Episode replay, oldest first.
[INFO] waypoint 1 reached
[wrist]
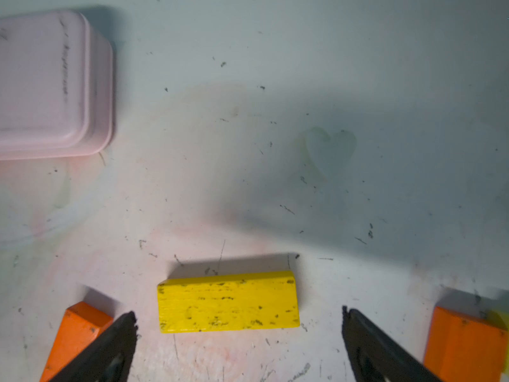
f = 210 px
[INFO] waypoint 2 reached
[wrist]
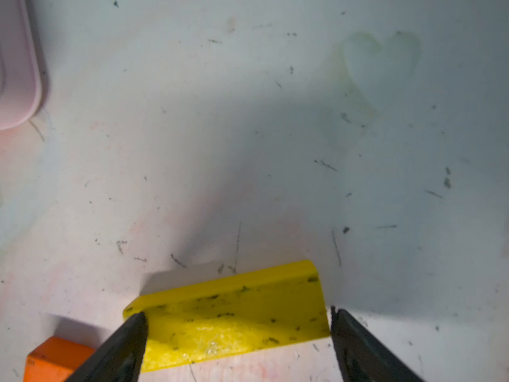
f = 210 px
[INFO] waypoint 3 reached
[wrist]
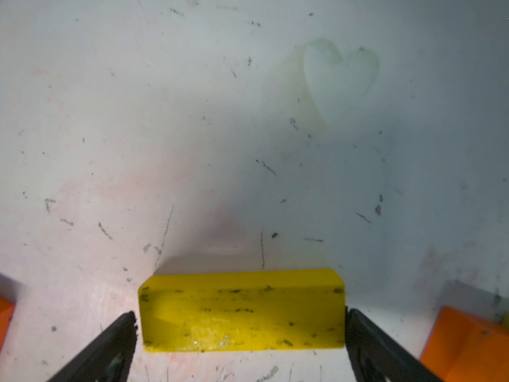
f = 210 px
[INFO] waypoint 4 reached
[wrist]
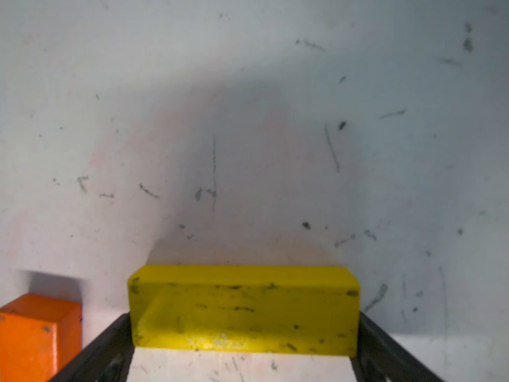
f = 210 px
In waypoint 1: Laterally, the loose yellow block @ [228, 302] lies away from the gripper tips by four millimetres left.
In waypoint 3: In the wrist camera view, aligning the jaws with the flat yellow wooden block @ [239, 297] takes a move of two millimetres right and fourteen millimetres up.
